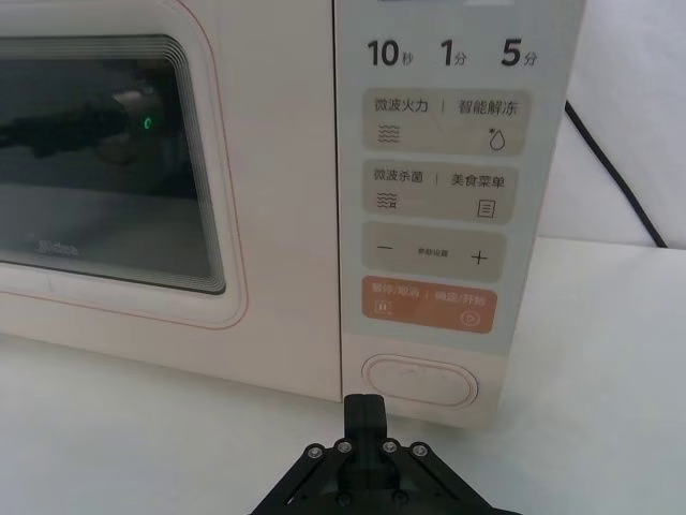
A ruler laid along the button would read about six centimetres.
The physical length of the orange key comes to roughly six centimetres.
Relative to the camera, the orange key sits at a depth of nineteen centimetres.
